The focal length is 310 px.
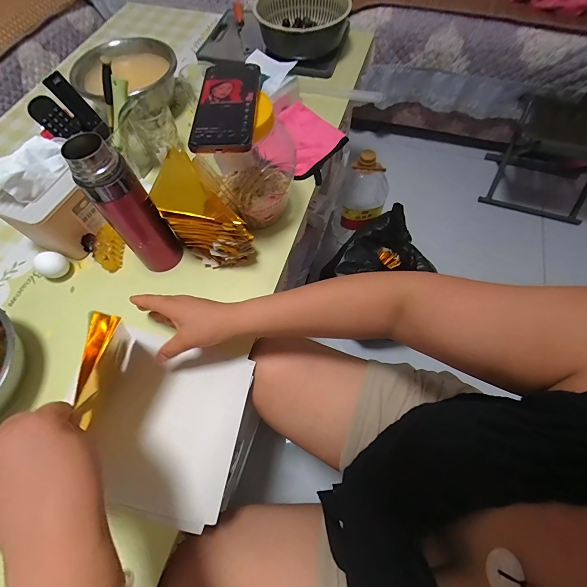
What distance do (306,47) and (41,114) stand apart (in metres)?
0.577

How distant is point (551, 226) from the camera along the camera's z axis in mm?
1338

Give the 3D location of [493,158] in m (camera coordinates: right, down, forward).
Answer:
(0.846, -0.570, 1.309)

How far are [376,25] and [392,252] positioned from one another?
77.2 centimetres

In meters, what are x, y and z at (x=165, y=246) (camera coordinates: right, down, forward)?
(-0.205, -0.076, 0.495)

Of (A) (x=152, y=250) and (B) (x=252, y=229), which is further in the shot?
(B) (x=252, y=229)

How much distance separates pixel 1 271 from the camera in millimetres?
536

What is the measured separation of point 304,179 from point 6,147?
0.676m

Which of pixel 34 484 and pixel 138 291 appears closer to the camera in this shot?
pixel 34 484

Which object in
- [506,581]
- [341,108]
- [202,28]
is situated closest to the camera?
[506,581]

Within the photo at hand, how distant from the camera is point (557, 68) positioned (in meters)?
0.965

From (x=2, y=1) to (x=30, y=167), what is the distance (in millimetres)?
1306

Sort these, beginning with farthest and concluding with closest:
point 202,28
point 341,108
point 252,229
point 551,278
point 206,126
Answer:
1. point 551,278
2. point 202,28
3. point 341,108
4. point 252,229
5. point 206,126

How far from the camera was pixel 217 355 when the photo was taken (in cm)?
44.8

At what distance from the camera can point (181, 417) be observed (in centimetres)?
39.7

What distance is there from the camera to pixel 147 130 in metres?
0.606

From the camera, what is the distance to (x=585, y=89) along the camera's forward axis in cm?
98.4

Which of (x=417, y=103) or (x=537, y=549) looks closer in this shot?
(x=537, y=549)

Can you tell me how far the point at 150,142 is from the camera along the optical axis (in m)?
0.602

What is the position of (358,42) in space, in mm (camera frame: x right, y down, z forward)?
(160, -617, 761)

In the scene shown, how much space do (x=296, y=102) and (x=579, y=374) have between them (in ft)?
2.177

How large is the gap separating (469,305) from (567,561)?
181 mm

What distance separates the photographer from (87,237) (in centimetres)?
51.6
